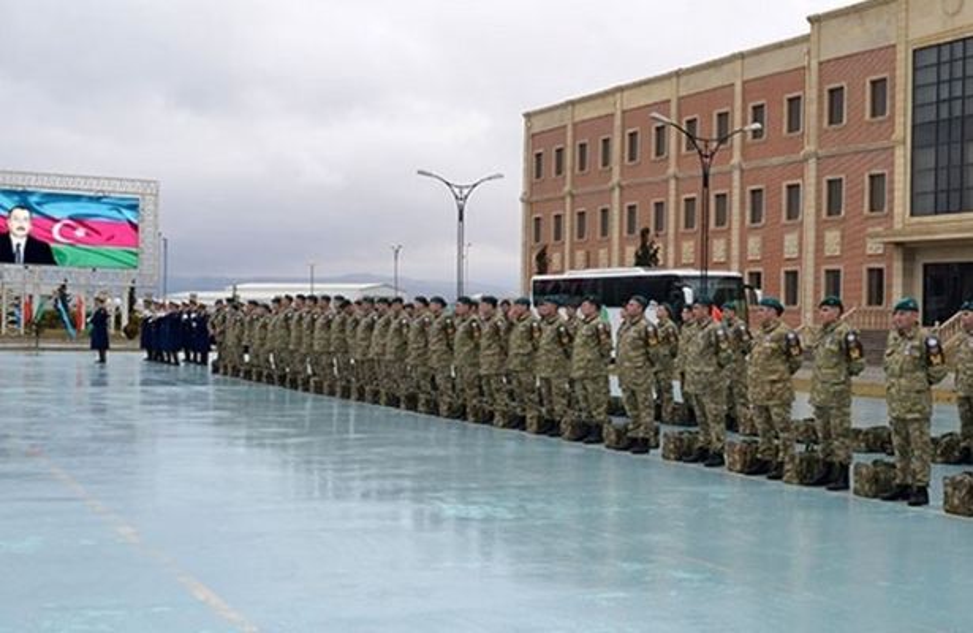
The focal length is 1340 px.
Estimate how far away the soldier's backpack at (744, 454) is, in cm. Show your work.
Edges: (742, 438), (742, 474)
Actual size ≈ 32.5 cm
Size in the image = 474 − 438 = 36 px
Depth = focal length × actual size ÷ size in the image = 1340 × 32.5 ÷ 36 = 1209.7 cm
